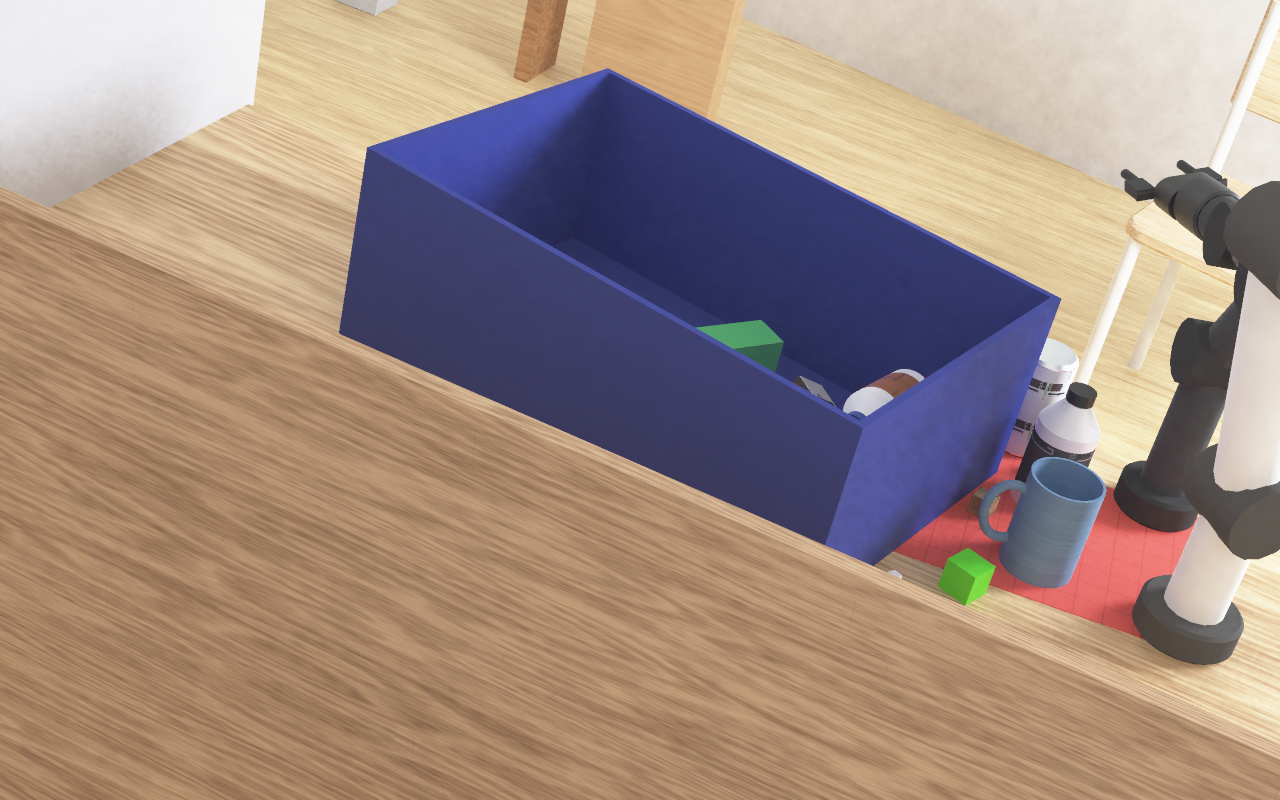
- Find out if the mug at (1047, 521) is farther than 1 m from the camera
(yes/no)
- yes
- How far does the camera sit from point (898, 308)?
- ~2.15 m
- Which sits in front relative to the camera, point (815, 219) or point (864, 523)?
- point (864, 523)
